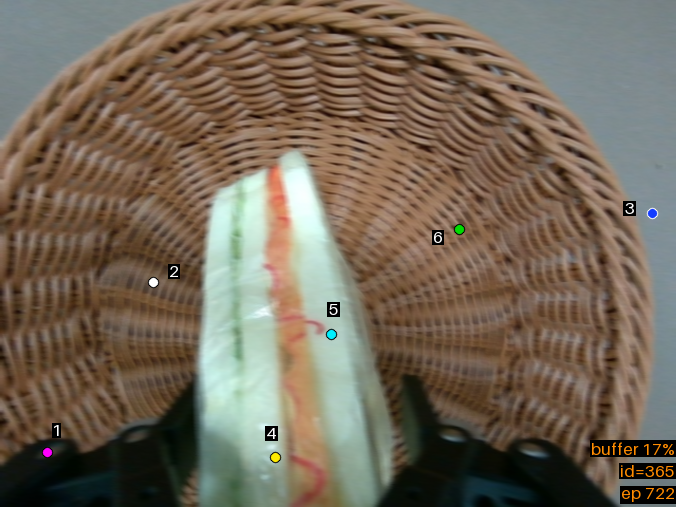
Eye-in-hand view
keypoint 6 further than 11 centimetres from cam yes
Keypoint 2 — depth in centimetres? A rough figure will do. 21 centimetres
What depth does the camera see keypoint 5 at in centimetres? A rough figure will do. 13 centimetres
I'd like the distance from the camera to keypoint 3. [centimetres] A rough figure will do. 22 centimetres
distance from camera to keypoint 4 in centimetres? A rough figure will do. 11 centimetres
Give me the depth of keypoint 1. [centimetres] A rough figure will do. 10 centimetres
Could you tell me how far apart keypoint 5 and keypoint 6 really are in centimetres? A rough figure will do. 11 centimetres
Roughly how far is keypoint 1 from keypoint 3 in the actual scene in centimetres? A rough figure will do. 28 centimetres
